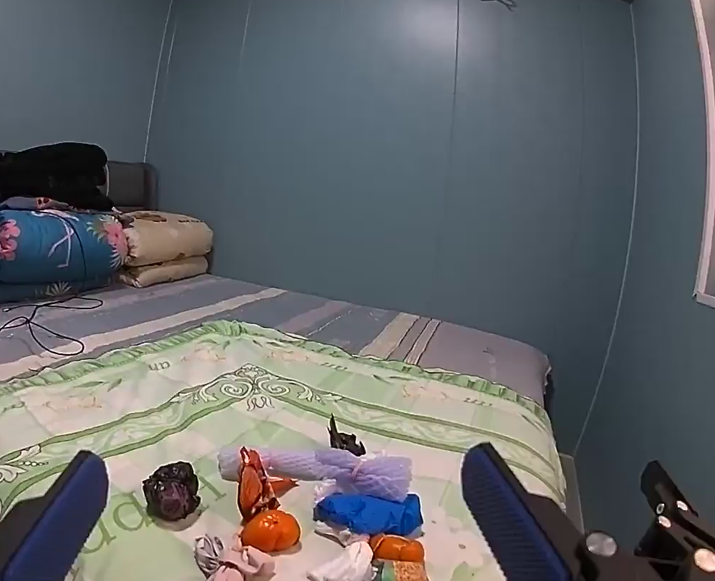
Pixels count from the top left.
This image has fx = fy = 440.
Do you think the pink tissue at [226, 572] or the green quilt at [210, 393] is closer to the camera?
the pink tissue
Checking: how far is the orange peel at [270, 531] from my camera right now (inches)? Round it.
16 inches
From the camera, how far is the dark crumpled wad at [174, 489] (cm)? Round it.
43 centimetres
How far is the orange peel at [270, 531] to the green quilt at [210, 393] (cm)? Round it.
45 centimetres
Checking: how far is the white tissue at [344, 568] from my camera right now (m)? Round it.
0.38 metres
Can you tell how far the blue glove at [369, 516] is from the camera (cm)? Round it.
45 centimetres
